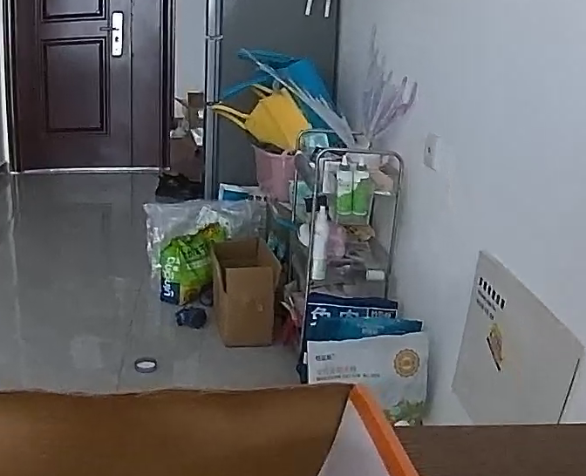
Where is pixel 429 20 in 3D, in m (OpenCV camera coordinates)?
(0.367, -0.582, 1.628)

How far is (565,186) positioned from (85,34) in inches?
147.48

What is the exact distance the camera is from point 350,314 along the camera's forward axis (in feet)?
5.771

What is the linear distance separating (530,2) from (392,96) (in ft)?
2.764

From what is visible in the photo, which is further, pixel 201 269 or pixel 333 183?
pixel 201 269

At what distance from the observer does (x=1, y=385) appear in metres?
1.758

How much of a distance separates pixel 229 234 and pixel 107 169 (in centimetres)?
217.9

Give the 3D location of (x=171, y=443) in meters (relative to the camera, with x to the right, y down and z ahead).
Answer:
(-0.057, 0.096, 0.290)

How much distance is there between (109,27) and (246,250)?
2.543 meters

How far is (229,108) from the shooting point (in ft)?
8.472

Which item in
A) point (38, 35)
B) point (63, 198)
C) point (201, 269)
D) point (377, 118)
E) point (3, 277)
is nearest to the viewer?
point (377, 118)

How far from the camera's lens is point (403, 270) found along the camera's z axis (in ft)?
5.825

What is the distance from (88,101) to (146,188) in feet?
2.694

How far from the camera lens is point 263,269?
199.7cm

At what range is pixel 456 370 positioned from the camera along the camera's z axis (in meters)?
1.353

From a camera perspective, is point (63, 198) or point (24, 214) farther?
point (63, 198)

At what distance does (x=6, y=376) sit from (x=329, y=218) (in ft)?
3.513

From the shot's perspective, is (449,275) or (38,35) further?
(38,35)

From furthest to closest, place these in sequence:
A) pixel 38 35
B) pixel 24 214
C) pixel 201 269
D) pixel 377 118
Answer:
pixel 38 35, pixel 24 214, pixel 201 269, pixel 377 118

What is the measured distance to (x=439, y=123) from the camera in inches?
61.60

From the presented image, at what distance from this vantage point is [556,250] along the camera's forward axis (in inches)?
40.18

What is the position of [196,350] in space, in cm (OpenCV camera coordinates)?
(-30.6, 35.8, 203.2)

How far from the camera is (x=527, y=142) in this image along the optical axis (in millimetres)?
1129
